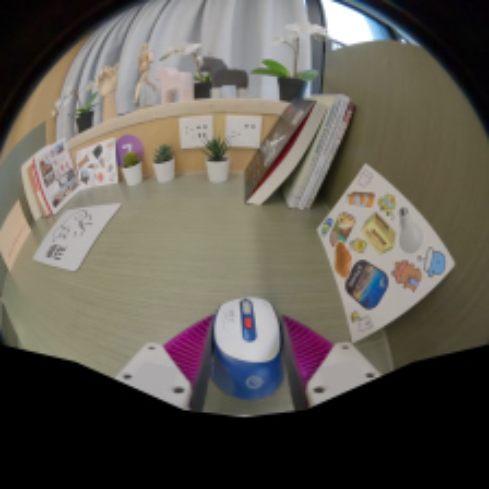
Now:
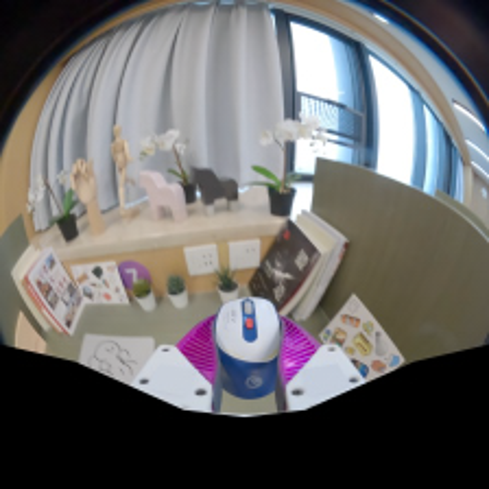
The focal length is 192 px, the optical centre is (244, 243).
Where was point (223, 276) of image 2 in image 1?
[213, 145]
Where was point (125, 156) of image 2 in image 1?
[148, 62]
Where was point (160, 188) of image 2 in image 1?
[171, 76]
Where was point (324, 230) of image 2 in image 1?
[328, 98]
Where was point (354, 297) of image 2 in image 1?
[366, 167]
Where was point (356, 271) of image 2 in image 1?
[367, 134]
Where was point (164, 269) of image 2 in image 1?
[157, 142]
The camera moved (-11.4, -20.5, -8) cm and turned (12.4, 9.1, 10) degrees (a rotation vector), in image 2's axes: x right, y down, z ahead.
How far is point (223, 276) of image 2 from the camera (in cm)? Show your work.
Match in image 1: (213, 145)
Lens distortion: too large to triangulate
Depth by eye ~ 50.4 cm
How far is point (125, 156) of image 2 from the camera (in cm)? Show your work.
Match in image 1: (148, 62)
Lens distortion: too large to triangulate
Depth by eye ~ 47.9 cm
